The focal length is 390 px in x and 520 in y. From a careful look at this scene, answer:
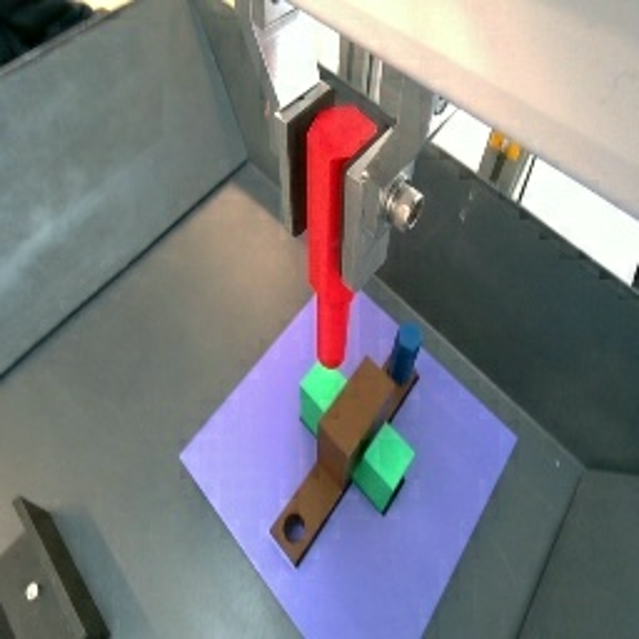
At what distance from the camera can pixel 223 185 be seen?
58.4 centimetres

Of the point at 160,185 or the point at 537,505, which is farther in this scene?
the point at 160,185

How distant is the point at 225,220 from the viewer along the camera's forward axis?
1.819 feet

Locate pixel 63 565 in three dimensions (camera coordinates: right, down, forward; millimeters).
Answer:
(-223, 166, 345)

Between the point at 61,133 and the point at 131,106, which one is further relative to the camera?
the point at 131,106

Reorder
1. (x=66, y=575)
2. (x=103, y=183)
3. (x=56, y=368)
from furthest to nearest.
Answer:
(x=103, y=183)
(x=56, y=368)
(x=66, y=575)

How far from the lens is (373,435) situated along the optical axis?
1.044 ft

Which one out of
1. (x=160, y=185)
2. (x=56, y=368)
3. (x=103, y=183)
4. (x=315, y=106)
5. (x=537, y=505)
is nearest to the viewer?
(x=315, y=106)

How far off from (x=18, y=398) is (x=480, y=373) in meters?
0.537

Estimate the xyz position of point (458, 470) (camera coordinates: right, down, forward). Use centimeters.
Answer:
(13.5, 10.5, 35.8)

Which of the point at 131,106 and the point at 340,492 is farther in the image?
the point at 131,106

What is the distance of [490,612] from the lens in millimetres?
358

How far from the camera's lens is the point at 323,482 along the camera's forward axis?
1.126 feet

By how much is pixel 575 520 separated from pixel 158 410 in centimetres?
44.1

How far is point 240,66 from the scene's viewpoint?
52.2 centimetres

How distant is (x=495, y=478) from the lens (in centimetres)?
35.6

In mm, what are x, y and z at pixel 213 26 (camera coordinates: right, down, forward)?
(-136, -303, 531)

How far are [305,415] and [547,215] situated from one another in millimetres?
442

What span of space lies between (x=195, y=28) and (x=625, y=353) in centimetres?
58.8

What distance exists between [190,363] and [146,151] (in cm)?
23.5

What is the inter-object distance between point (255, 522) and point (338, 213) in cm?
26.7

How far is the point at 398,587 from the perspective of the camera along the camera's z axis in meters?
0.318

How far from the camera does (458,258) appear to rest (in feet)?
1.359
